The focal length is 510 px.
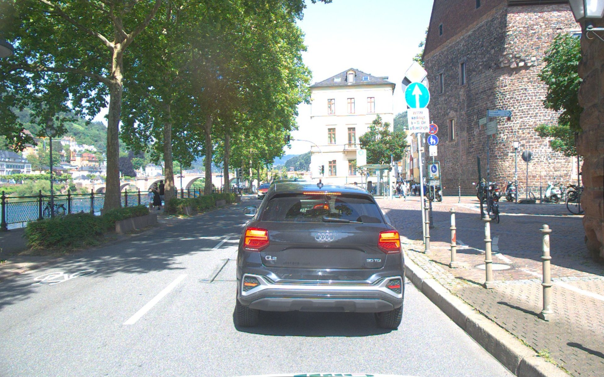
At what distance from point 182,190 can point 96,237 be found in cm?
2800

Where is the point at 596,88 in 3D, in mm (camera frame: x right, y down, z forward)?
(4260, -1361, 7464)

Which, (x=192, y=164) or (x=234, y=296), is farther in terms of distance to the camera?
(x=192, y=164)

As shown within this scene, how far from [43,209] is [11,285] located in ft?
41.0

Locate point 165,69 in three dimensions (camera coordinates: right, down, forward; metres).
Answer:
(-6.18, -4.85, 22.19)

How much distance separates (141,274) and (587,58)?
8088mm

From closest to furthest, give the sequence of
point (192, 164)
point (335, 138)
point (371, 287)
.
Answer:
point (371, 287) → point (192, 164) → point (335, 138)

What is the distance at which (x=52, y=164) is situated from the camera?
19.7 meters

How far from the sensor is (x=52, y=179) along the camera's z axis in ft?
64.5

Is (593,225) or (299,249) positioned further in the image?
(593,225)

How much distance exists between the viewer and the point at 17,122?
20984mm

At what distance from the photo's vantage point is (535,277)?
6997 mm

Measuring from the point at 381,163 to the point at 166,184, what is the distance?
2198cm

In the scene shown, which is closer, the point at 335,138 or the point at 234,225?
the point at 234,225

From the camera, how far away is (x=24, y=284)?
8.64 meters

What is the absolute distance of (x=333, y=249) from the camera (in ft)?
16.4

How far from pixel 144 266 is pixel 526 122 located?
35837mm

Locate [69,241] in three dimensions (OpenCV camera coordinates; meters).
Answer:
(-5.91, 1.33, 12.65)

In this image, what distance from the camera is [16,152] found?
21299mm

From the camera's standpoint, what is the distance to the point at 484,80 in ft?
138

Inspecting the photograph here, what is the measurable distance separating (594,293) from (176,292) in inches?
210

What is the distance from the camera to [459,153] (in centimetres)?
4728

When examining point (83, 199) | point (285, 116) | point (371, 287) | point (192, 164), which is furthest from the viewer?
point (192, 164)
